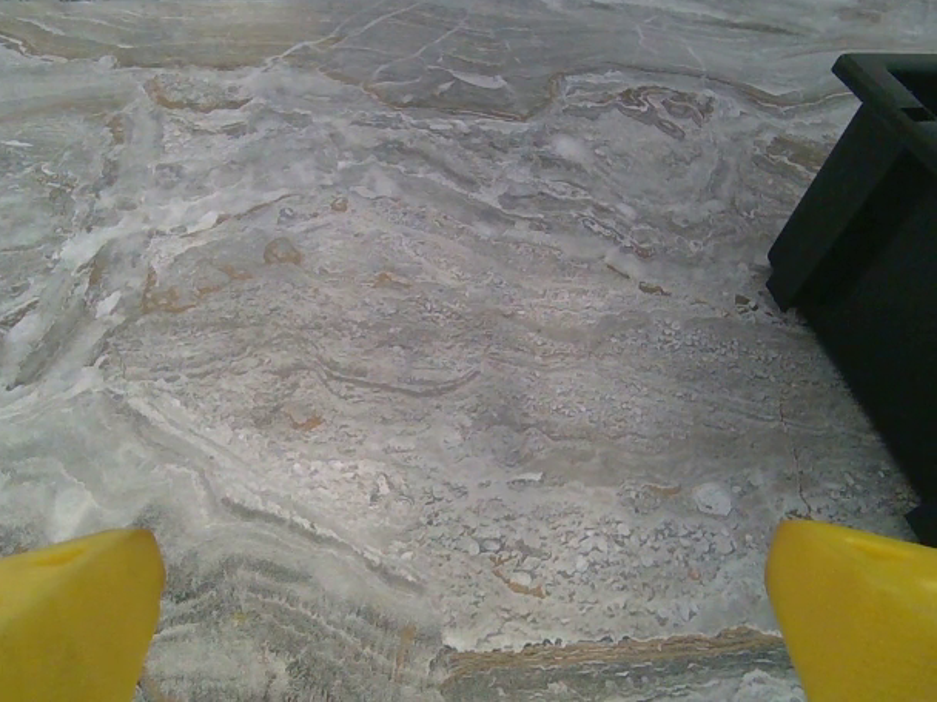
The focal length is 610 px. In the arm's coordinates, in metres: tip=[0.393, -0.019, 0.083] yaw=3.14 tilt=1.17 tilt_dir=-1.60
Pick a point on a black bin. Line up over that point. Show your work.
Black bin: pixel (853, 256)
Spot straight below the gripper: (441, 666)
Gap right in the image ≈ 0.128 m
Gap up in the image ≈ 0.110 m
Image right, in the arm's axes = (cos(yaw), sin(yaw)) = (cos(3.14), sin(3.14)) = (-1.000, 0.002)
Image up, in the arm's axes = (-sin(yaw), cos(yaw)) = (-0.002, -1.000)
Move = gap right × image right + gap up × image up = 0.128 × (-1.000, 0.002) + 0.110 × (-0.002, -1.000) = (-0.128, -0.110) m
New position = tip + move = (0.393, -0.019) + (-0.128, -0.110) = (0.265, -0.129) m
Distance to move = √((-0.128)² + (-0.110)²) = 0.169 m
Lined up before moving (within 0.02 m)? 0.169 ≥ 0.02, so no
